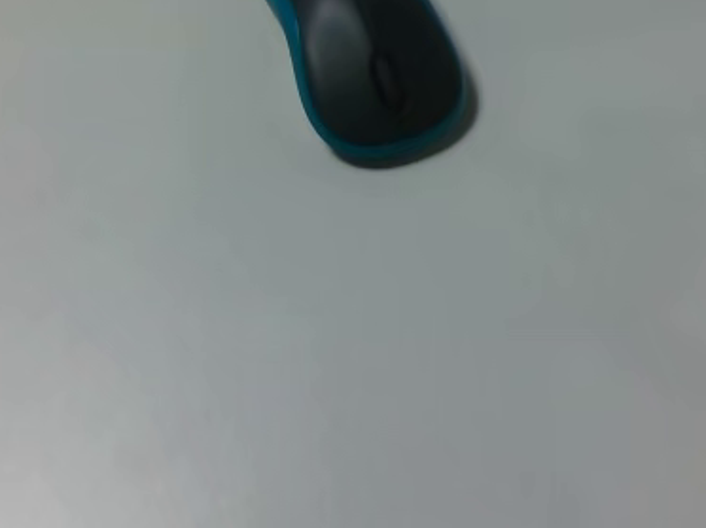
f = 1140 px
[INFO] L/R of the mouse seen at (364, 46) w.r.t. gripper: left
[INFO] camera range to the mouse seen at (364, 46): 389 mm
